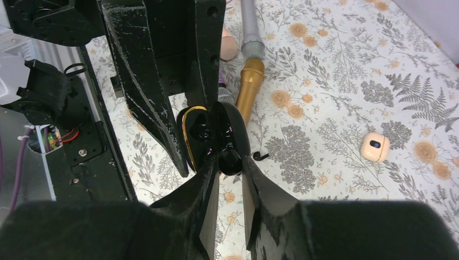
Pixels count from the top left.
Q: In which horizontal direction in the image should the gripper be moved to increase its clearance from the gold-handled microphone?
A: Left.
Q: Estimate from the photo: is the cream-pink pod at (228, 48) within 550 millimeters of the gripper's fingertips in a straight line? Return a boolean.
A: True
